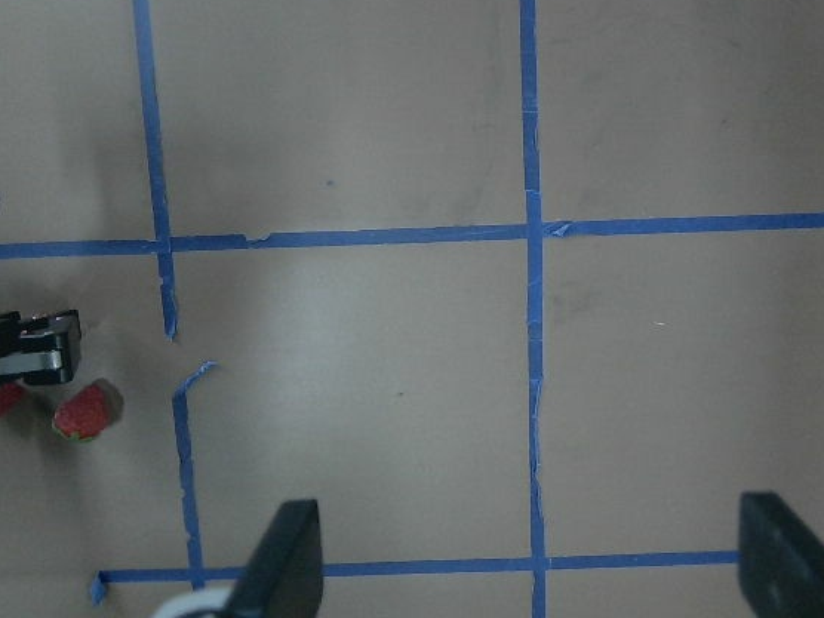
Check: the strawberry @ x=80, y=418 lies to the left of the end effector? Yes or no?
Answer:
Yes.
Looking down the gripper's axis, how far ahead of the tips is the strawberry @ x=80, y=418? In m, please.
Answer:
0.274 metres.
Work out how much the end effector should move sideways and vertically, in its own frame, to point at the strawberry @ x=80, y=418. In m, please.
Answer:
0.269 metres left, 0.071 metres down.
